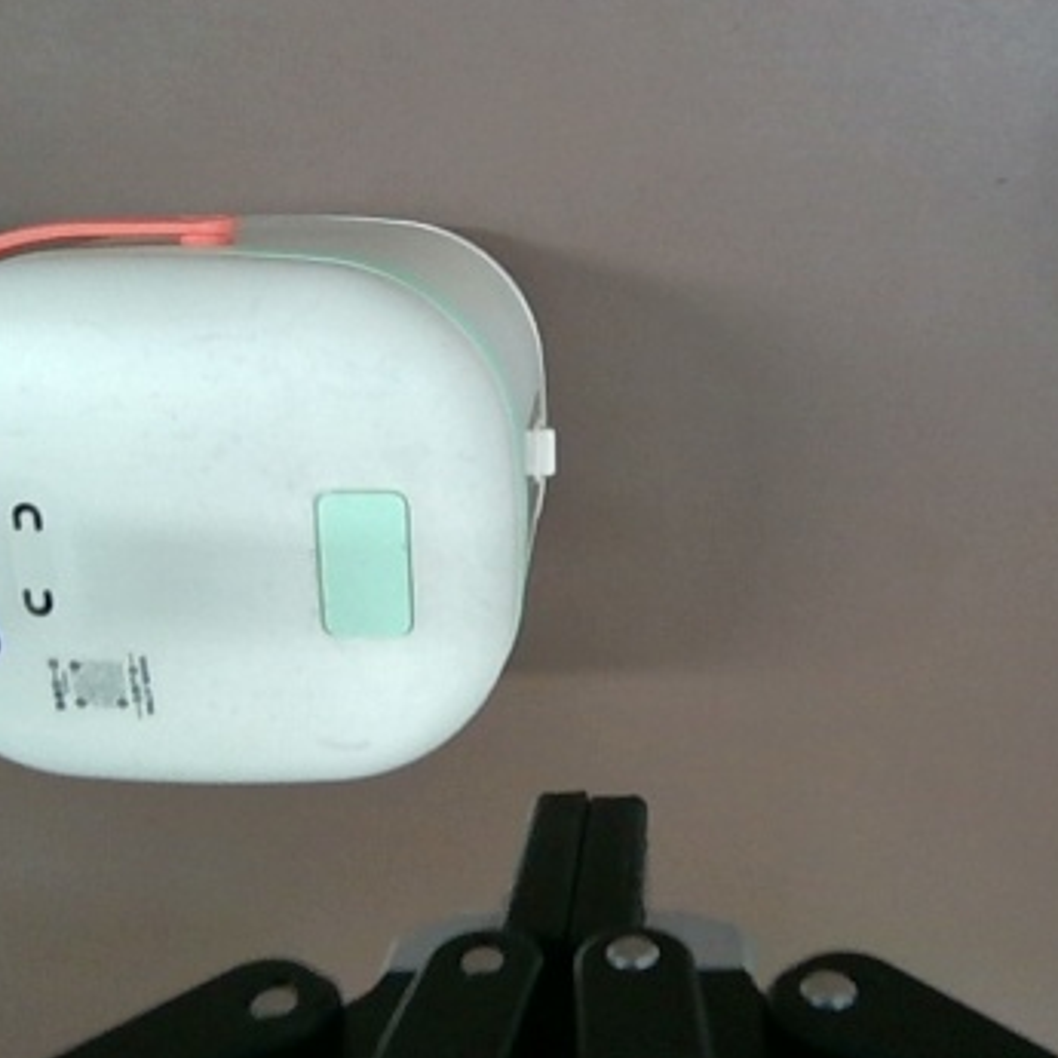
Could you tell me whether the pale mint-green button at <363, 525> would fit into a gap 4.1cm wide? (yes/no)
yes
